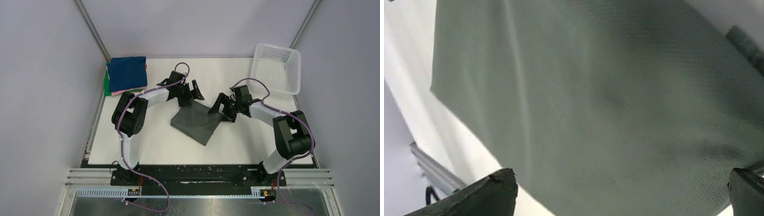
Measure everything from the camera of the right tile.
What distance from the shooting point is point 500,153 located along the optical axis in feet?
1.034

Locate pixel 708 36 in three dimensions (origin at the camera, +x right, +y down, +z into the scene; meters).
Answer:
(0.053, -0.028, 0.146)

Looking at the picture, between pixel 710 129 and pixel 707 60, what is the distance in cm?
2.9

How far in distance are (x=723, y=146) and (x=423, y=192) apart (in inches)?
32.13

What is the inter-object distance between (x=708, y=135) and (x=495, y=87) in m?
0.172

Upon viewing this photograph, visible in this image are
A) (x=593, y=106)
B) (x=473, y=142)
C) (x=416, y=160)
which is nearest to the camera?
(x=593, y=106)

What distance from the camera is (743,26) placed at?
140 mm

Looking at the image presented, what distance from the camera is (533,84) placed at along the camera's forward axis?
0.816 ft

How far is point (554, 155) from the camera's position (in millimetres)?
260

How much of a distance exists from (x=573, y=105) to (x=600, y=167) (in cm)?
4.1

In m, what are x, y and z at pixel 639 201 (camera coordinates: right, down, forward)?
(0.037, 0.053, 0.211)

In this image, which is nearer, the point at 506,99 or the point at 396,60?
the point at 506,99

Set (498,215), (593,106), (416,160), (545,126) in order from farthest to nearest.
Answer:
1. (416,160)
2. (545,126)
3. (593,106)
4. (498,215)

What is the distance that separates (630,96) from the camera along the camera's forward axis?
186mm

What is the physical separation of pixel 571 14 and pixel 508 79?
9.3 cm

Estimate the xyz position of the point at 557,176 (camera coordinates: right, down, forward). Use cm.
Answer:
(-1.1, 4.8, 26.6)

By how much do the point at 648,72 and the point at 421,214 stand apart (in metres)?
0.109

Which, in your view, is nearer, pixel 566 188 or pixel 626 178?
pixel 626 178

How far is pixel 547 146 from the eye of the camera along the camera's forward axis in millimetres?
262

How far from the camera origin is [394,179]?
31.73 inches

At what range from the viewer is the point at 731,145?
148mm

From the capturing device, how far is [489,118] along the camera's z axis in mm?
303

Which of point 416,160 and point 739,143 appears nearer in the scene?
point 739,143
